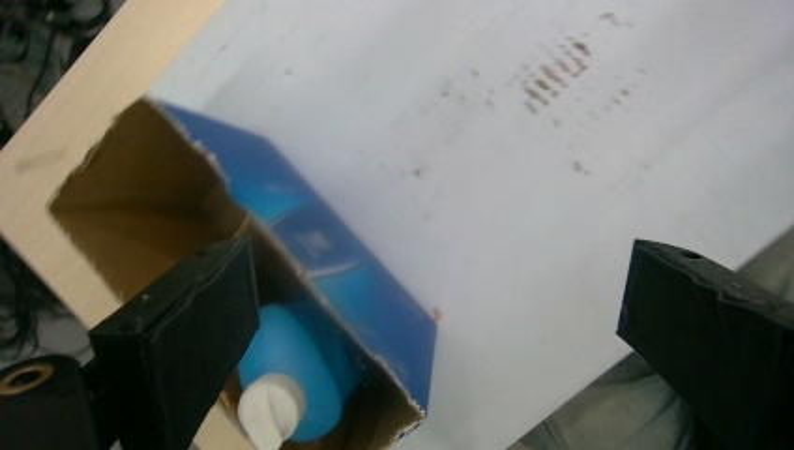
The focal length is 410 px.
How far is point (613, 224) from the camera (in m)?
0.366
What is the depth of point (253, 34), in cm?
38.5
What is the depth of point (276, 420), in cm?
20.8
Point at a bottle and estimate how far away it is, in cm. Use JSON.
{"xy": [291, 362], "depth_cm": 22.9}
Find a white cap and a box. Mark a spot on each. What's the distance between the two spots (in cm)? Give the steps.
White cap: at (266, 415), depth: about 20.7 cm
Box: at (309, 246), depth: about 26.9 cm
Gap across the image: about 8.4 cm
Depth gap = 26.9 - 20.7 = 6.2 cm
Total distance = sqrt(gap across the image^2 + depth gap^2) = sqrt(8.4^2 + 6.2^2) = 10.4 cm
